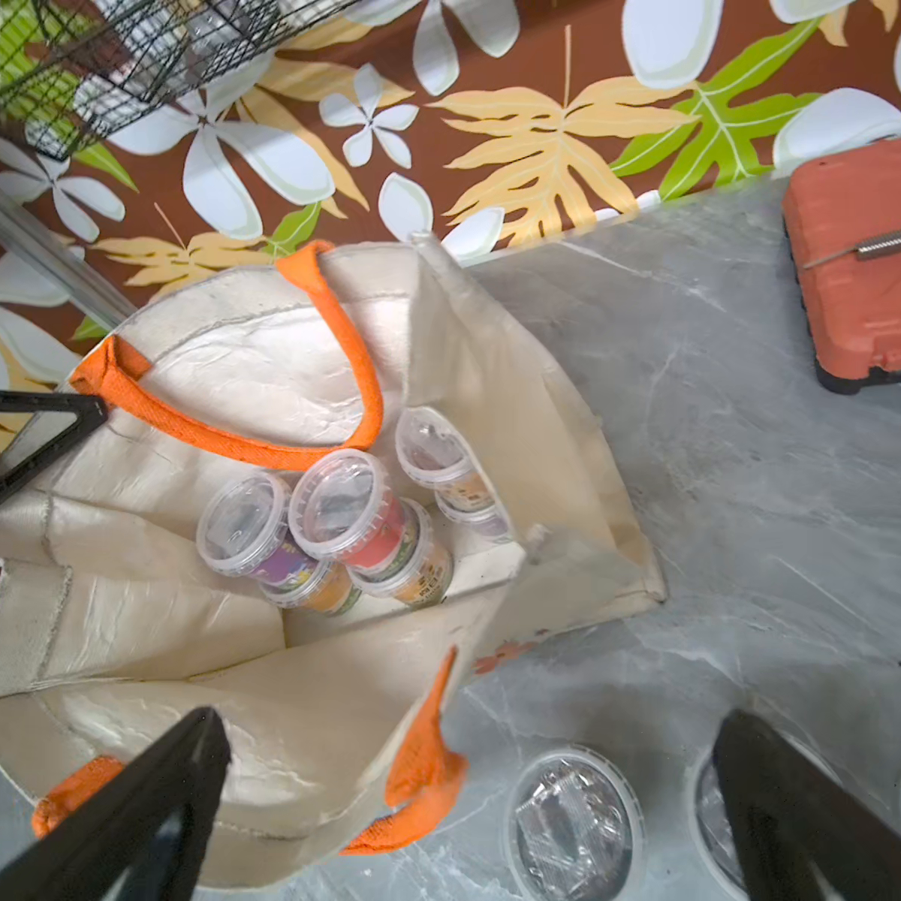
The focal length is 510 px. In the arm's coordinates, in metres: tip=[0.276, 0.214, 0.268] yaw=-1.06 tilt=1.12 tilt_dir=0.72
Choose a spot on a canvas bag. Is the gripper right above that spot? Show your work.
Canvas bag: pixel (122, 636)
Spot straight below the gripper: (629, 795)
Offset right in the picture ≈ -0.249 m
Offset up in the picture ≈ 0.067 m
Picture right, in the arm's axes = (cos(yaw), sin(yaw)) = (cos(-1.06), sin(-1.06)) = (0.489, -0.872)
Picture up, in the arm's axes = (-sin(yaw), cos(yaw)) = (0.872, 0.489)
Move = offset right · picture right + offset up · picture up = -0.249 · (0.489, -0.872) + 0.067 · (0.872, 0.489) = (-0.063, 0.250) m
New position = tip + move = (0.276, 0.214) + (-0.063, 0.250) = (0.213, 0.464) m
Distance to move = √((-0.063)² + 0.250²) = 0.258 m
Lined up (within 0.02 m)? 0.258 ≥ 0.02, so no
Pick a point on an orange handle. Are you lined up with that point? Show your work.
Orange handle: pixel (107, 373)
Spot straight below the gripper: (629, 795)
Offset right in the picture ≈ -0.240 m
Offset up in the picture ≈ 0.188 m
Picture right, in the arm's axes = (cos(yaw), sin(yaw)) = (cos(-1.06), sin(-1.06)) = (0.489, -0.872)
Picture up, in the arm's axes = (-sin(yaw), cos(yaw)) = (0.872, 0.489)
Move = offset right · picture right + offset up · picture up = -0.240 · (0.489, -0.872) + 0.188 · (0.872, 0.489) = (0.047, 0.301) m
New position = tip + move = (0.276, 0.214) + (0.047, 0.301) = (0.323, 0.515) m
Distance to move = √(0.047² + 0.301²) = 0.305 m
Lined up (within 0.02 m)? 0.305 ≥ 0.02, so no
